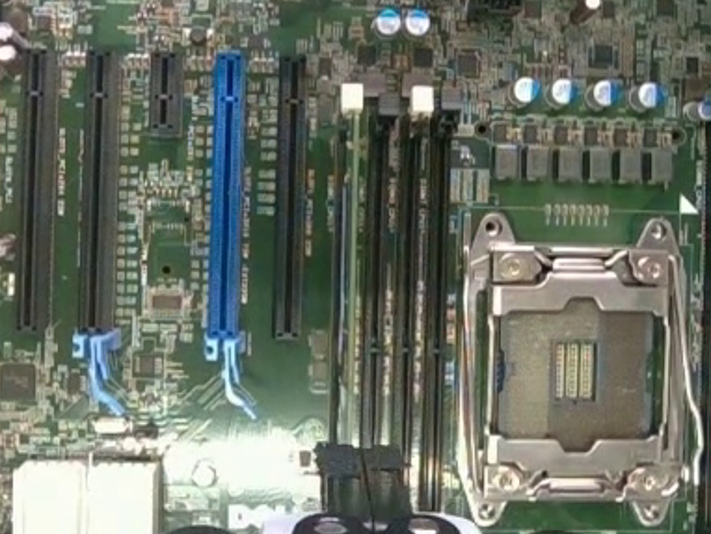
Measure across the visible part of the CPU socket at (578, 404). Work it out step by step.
True span ≈ 8.3 cm
Edge pixels: (578, 246), (578, 499)
Span in pixels = 499 − 246 = 253 px
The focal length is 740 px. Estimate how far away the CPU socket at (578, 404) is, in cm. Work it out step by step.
Distance from the camera = focal length × true span ÷ span in pixels = 740 × 8.3 ÷ 253 = 24.3 cm
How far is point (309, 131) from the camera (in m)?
0.243
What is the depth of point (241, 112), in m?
0.234
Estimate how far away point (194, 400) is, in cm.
24.0
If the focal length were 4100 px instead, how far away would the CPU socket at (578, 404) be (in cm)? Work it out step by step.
Distance from the camera = focal length × true span ÷ span in pixels = 4100 × 8.3 ÷ 253 = 134.5 cm
